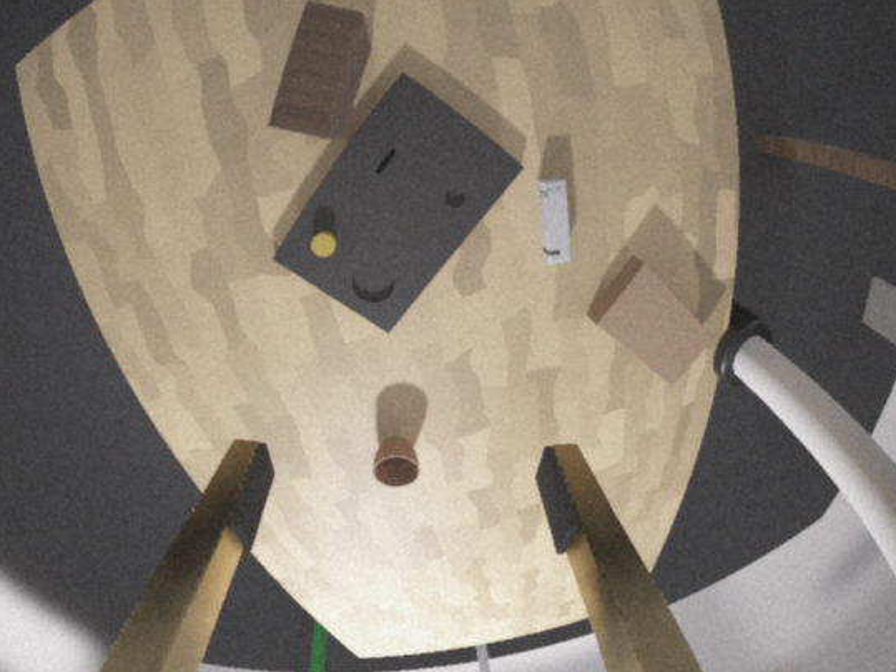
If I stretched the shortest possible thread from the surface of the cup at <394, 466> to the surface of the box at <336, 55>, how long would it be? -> 0.27 m.
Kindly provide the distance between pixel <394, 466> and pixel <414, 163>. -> 0.29 m.
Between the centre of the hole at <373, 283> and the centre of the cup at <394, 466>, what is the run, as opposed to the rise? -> 0.18 m.
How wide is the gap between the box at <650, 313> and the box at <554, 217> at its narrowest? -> 0.06 m.
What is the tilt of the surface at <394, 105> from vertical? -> 90°.
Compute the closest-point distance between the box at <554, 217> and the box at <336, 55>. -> 0.15 m.
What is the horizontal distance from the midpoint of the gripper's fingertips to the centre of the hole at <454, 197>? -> 0.05 m.
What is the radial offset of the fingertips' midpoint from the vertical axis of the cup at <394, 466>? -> 0.23 m.
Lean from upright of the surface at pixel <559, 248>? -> 90°.
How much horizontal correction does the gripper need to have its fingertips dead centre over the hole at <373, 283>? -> 0.05 m.
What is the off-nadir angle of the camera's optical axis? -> 29°.
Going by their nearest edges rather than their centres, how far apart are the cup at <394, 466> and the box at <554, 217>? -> 0.21 m.
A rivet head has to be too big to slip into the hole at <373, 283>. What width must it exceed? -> 0.03 m.
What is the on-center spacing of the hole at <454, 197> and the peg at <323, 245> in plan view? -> 0.10 m.
